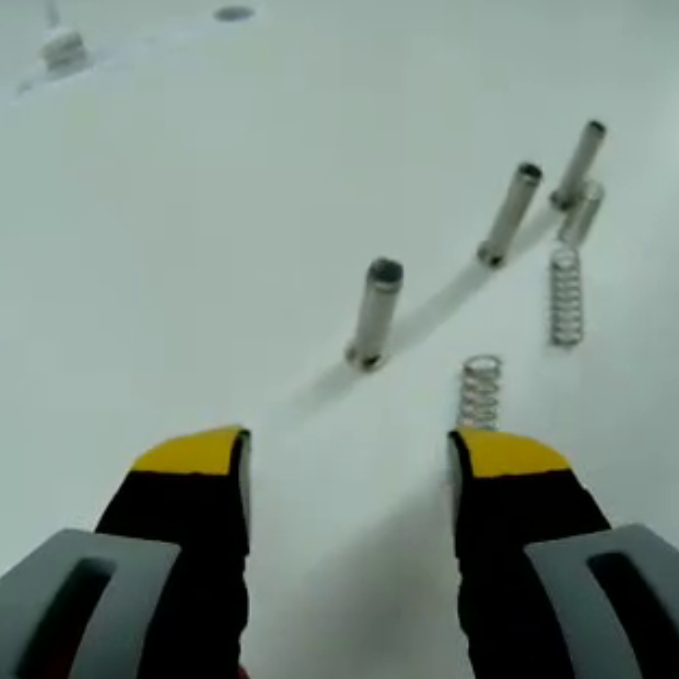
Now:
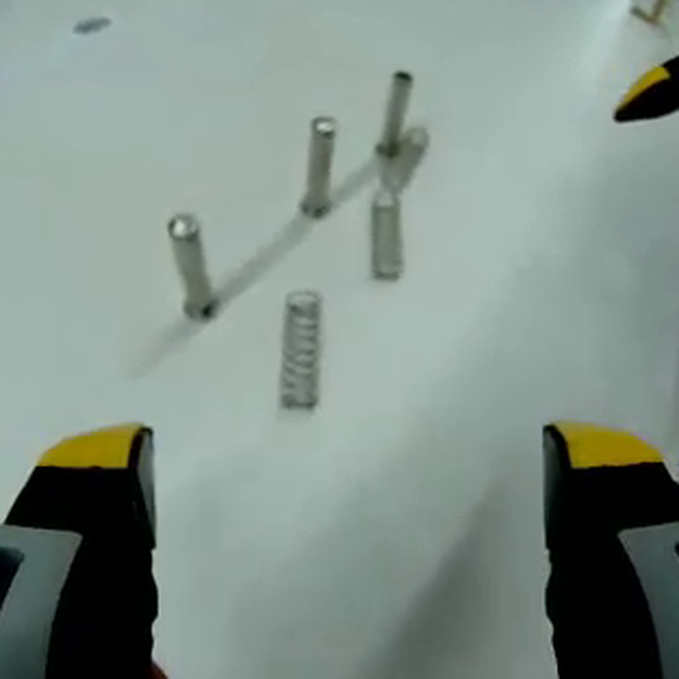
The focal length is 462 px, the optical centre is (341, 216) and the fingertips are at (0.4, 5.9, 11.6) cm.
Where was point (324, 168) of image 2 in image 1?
[517, 217]
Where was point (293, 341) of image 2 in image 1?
[468, 407]
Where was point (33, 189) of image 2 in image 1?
[166, 186]
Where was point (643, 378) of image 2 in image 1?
out of view
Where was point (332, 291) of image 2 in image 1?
[509, 355]
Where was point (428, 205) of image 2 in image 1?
[605, 268]
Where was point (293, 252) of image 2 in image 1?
[467, 305]
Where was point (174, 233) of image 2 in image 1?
[377, 283]
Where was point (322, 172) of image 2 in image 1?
[513, 221]
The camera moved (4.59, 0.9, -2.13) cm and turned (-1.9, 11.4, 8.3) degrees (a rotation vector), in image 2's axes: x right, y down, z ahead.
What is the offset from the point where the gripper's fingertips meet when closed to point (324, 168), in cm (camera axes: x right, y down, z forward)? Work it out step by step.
Same point in image 1: (517, 217)
Lens distortion: too large to triangulate
Estimated depth ≈ 22.9 cm
Right of the camera = (x - centre x) · depth / focal length = (324 - 341) · 22.9 / 462 = -0.8 cm
Down from the camera = (y - centre y) · depth / focal length = (168 - 216) · 22.9 / 462 = -2.4 cm
From the fingertips = (right, down, depth) - fingertips = (-0.8, -2.4, 22.9) - (0.4, 5.9, 11.6) = (-1.2, -8.3, 11.3) cm
Would closing now pinch that exact spot? no
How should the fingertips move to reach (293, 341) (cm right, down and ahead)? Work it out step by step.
Same point in image 1: (468, 407)
Lens distortion: too large to triangulate
Estimated depth ≈ 19.7 cm
Right of the camera ≈ -2.1 cm
Down from the camera ≈ 5.5 cm
From the fingertips = (right, down, depth) - fingertips = (-2.1, 5.5, 19.7) - (0.4, 5.9, 11.6) = (-2.5, -0.4, 8.1) cm
Would closing now pinch that exact spot? no
